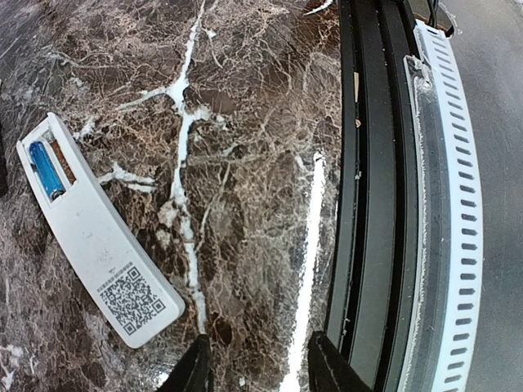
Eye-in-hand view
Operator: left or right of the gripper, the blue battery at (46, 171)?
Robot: left
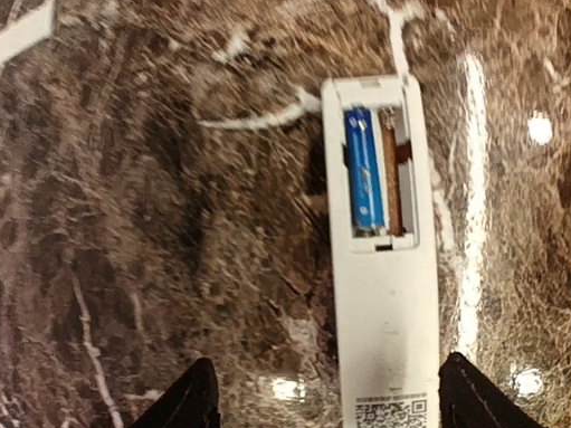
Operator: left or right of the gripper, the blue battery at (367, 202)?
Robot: right
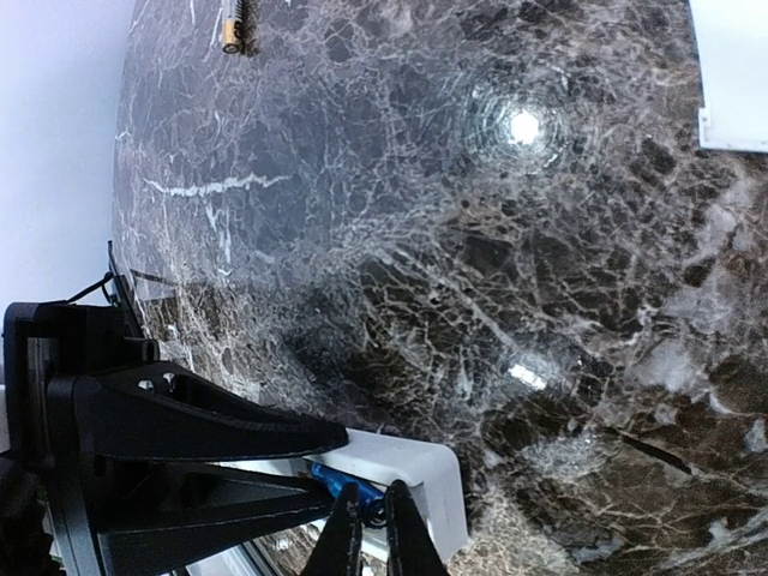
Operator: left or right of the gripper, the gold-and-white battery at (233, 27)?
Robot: left
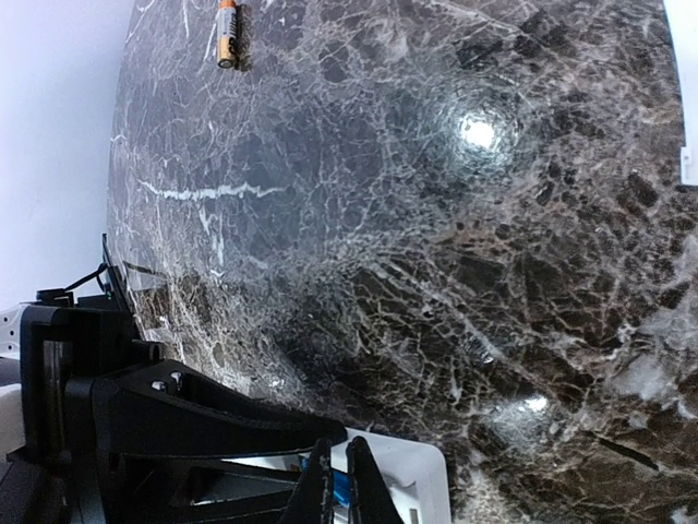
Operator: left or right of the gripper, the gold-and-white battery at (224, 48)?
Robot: left
